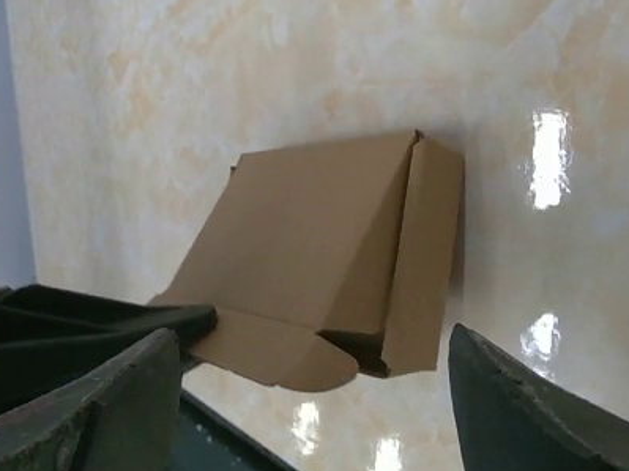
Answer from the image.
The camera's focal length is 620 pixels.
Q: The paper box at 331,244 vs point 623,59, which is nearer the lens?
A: point 623,59
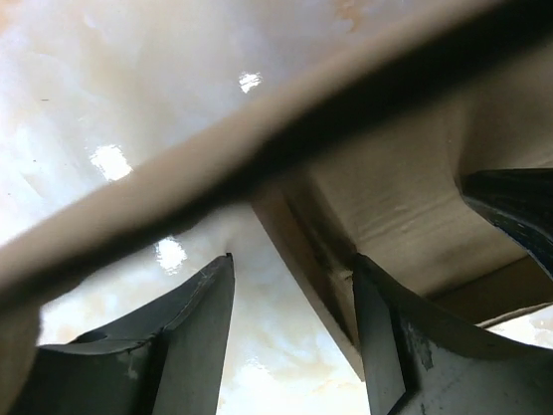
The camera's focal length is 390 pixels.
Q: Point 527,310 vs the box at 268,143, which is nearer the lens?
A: box at 268,143
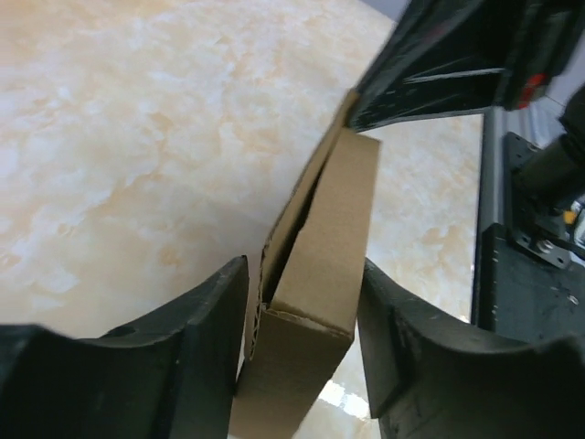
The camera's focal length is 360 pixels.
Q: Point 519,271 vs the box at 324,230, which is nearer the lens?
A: box at 324,230
